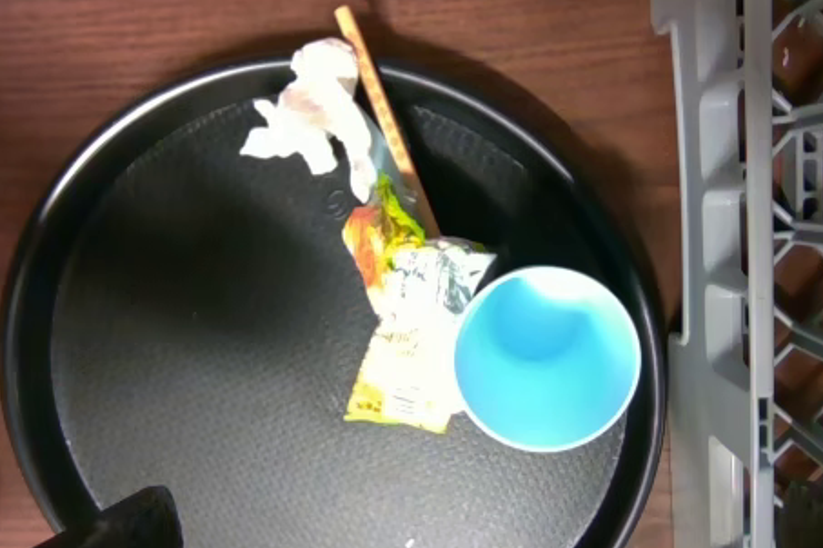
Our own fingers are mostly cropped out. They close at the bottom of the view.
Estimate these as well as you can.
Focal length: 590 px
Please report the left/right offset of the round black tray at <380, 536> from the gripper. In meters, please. 0.06 left
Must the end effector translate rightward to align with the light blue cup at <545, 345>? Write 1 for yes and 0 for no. 1
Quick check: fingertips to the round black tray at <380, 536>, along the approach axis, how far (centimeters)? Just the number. 19
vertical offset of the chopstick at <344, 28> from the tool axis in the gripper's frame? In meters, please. 0.08 up
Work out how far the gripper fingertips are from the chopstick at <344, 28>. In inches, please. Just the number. 10
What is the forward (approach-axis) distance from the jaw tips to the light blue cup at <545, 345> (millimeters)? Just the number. 205
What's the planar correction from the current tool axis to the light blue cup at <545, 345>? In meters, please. 0.03 right and 0.07 down
